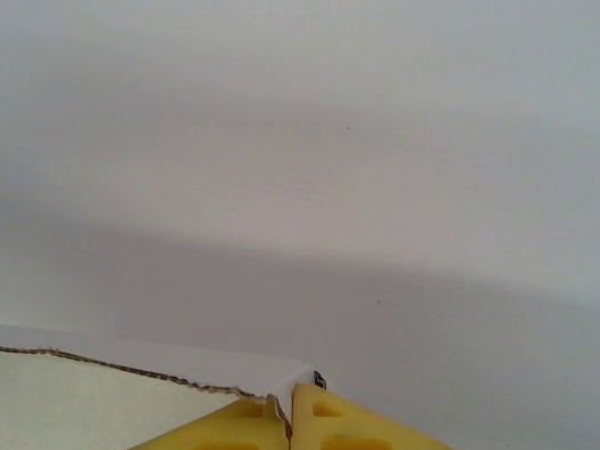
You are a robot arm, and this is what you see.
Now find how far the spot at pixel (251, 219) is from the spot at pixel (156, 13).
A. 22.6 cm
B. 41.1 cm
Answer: A
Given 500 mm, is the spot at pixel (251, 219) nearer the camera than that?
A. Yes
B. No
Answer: A
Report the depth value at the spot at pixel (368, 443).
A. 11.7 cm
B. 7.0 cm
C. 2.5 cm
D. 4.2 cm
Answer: B
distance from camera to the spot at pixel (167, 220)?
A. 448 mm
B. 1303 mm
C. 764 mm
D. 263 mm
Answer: D
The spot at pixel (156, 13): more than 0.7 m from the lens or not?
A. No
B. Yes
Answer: A
